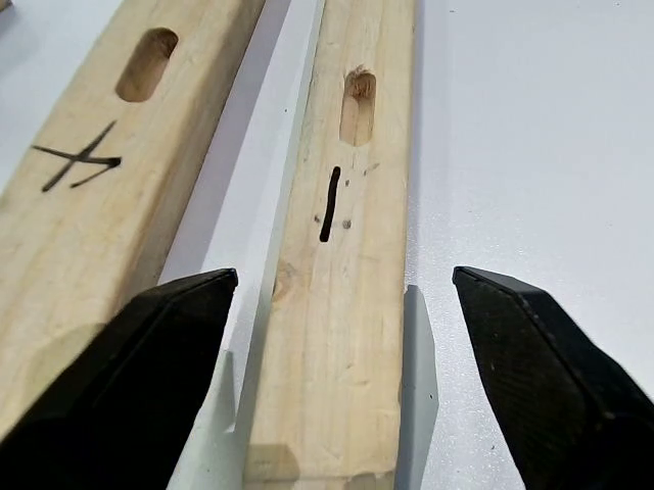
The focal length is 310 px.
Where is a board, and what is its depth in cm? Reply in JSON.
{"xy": [325, 424], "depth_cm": 8.1}
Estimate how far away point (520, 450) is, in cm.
6.6
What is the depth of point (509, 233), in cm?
12.8
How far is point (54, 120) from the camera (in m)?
0.114
